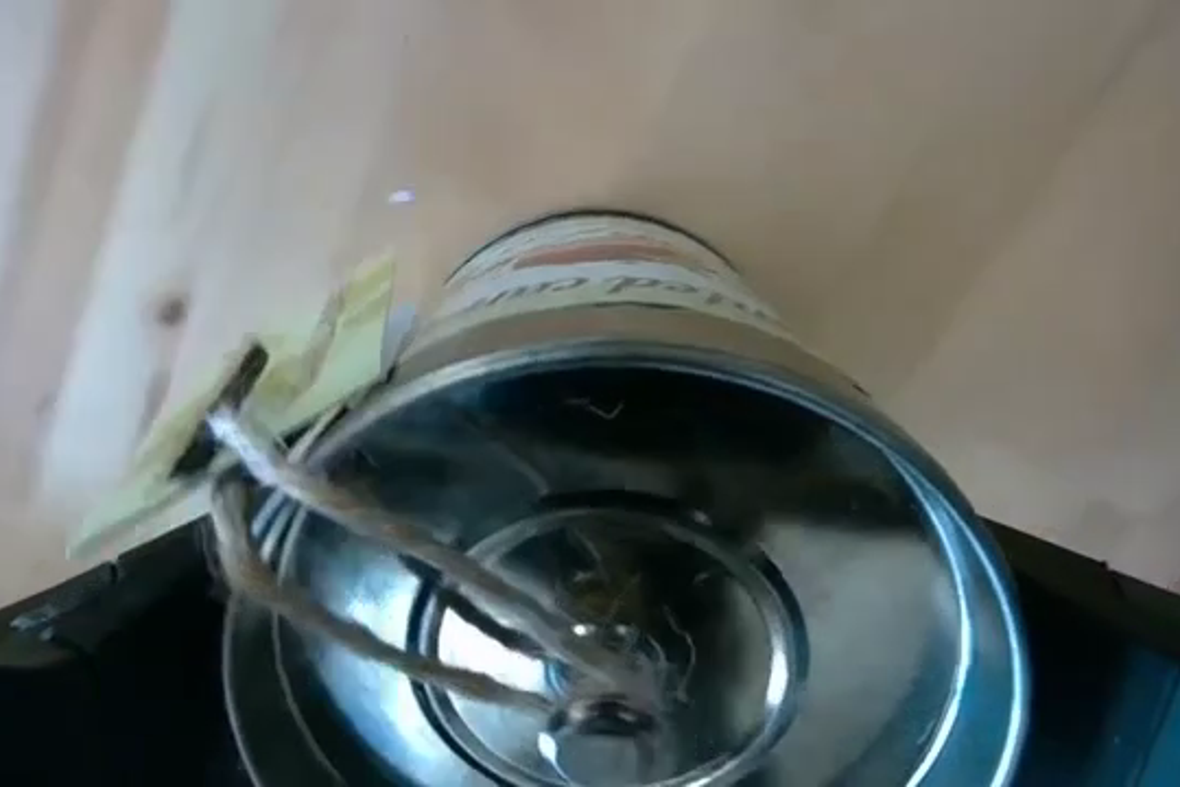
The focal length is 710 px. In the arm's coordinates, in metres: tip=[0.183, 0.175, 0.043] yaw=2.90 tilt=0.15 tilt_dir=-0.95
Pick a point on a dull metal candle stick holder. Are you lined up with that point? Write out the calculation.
Dull metal candle stick holder: at (652, 525)
Where the gripper would land: (590, 524)
Offset right in the image ≈ 0.006 m
Offset up in the image ≈ 0.016 m
Image right, in the arm's axes = (cos(yaw), sin(yaw)) = (cos(2.90), sin(2.90)) = (-0.971, 0.239)
Image up, in the arm's axes = (-sin(yaw), cos(yaw)) = (-0.239, -0.971)
Move = offset right × image right + offset up × image up = 0.006 × (-0.971, 0.239) + 0.016 × (-0.239, -0.971) = (-0.010, -0.014) m
New position = tip + move = (0.183, 0.175) + (-0.010, -0.014) = (0.173, 0.161) m
Distance to move = √((-0.010)² + (-0.014)²) = 0.017 m
Lined up (within 0.02 m)? 0.017 < 0.02, so yes
